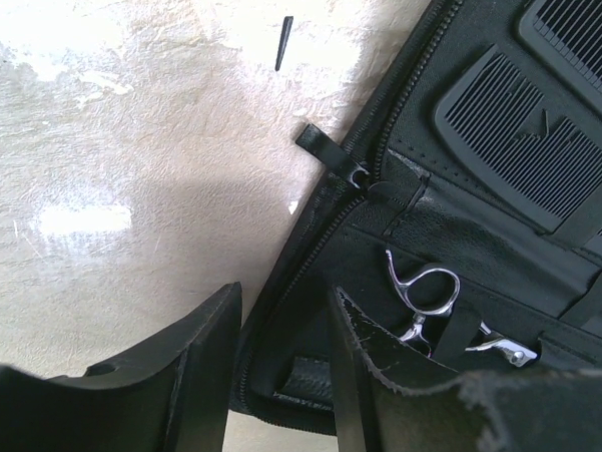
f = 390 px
Depth of the point at (406, 133) from the viewer? Measure in centimeters. Number only.
=> 13.1
Depth estimate for the point at (24, 335), please. Measure in centimeters. Number only.
=> 13.6
Where along the depth axis is the point at (385, 175), counting from the camera? Measure in centimeters. Number only.
=> 13.5
how far away is the point at (19, 10) from the camera in this shot
Measure in centimeters. Number only.
=> 10.5
What depth does the camera see the point at (176, 216) at? Measure in centimeters. Number only.
=> 13.5
Between the point at (406, 133) and the point at (176, 216), what's the distance? Measure in centimeters. Number only.
=> 8.3
Range to the point at (288, 285)? Measure in centimeters. Number only.
=> 14.6
Estimate how far from the lens the point at (287, 228) is. Measure in centimeters. Number only.
=> 14.6
